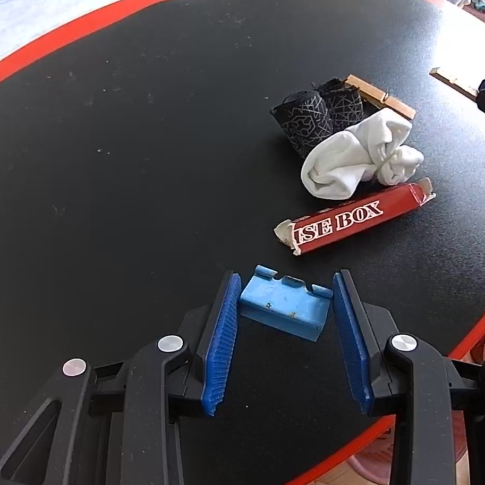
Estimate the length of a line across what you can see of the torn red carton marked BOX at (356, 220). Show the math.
Real span ~ 1.7 cm
Opposite edges: (350, 201), (360, 231)
Apparent span = sqrt((360 - 350)**2 + (231 - 201)**2) = 32 px
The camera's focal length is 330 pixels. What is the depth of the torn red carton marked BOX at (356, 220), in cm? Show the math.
Depth = focal length * real span / apparent span = 330 * 1.7 / 32 = 17.5 cm
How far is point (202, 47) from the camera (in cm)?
27.5
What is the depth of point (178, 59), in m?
0.263
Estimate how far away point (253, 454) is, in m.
0.115
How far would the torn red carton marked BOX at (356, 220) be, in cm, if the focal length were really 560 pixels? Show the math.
Depth = focal length * real span / apparent span = 560 * 1.7 / 32 = 29.8 cm
